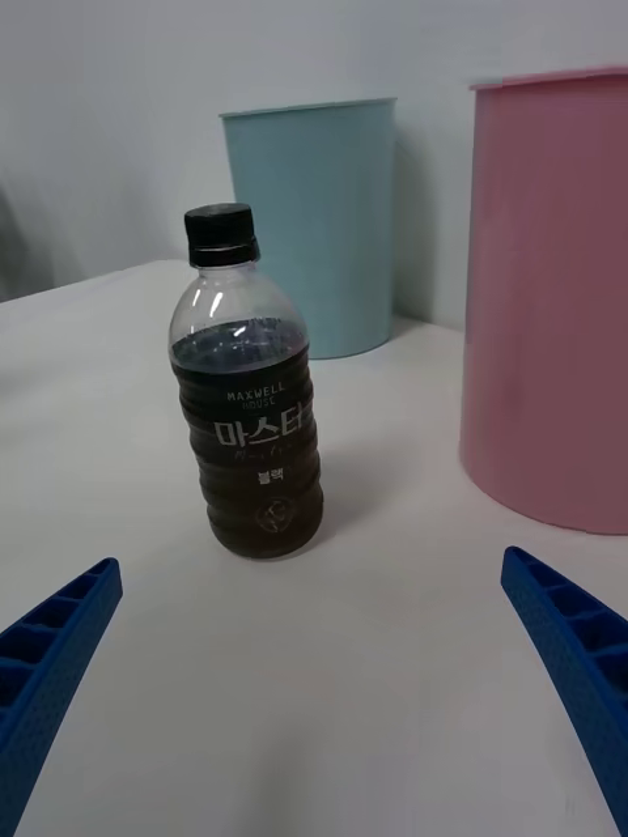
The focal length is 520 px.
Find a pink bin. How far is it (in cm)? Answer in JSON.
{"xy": [550, 289], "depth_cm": 23.2}
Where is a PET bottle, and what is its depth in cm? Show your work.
Location: (247, 419)
Edge pixels: (179, 393), (309, 369)
Apparent size = sqrt((309 - 179)^2 + (393 - 369)^2) = 132 px
Physical size ≈ 6.4 cm
Distance = focal length * physical size / apparent size = 520 * 6.4 / 132 = 25.2 cm
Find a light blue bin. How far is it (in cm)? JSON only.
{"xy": [322, 215], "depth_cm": 44.2}
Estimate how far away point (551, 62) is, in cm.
39.3
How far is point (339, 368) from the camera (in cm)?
49.8
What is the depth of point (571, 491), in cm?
27.6
